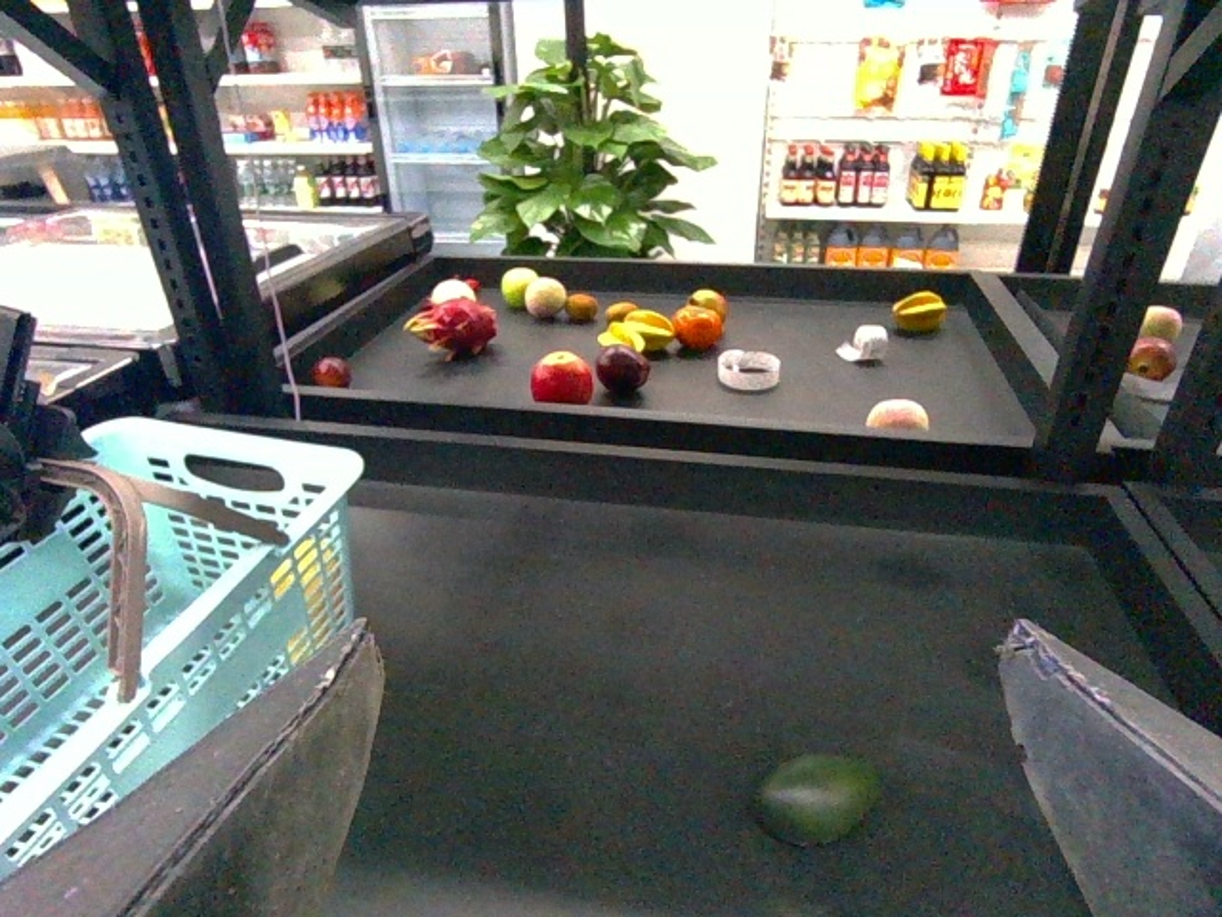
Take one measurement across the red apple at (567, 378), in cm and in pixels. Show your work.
Real size ≈ 9.1 cm
Endpoints: (531, 378), (592, 378)
Apparent size = 592 - 531 = 61 px
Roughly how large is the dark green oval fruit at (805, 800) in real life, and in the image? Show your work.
Real size ≈ 8.6 cm
Endpoints: (757, 800), (877, 800)
Apparent size = 877 - 757 = 120 px
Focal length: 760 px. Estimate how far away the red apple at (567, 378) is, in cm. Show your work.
Depth = focal length · real size / apparent size = 760 · 9.1 / 61 = 113.4 cm
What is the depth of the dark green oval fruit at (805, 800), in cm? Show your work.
Depth = focal length · real size / apparent size = 760 · 8.6 / 120 = 54.5 cm
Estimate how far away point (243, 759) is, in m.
0.072
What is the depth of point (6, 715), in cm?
58.7
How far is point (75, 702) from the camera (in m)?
0.640
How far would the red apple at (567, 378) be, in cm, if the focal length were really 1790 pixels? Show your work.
Depth = focal length · real size / apparent size = 1790 · 9.1 / 61 = 267.0 cm
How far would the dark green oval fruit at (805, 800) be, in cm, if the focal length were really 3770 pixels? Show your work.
Depth = focal length · real size / apparent size = 3770 · 8.6 / 120 = 270.2 cm
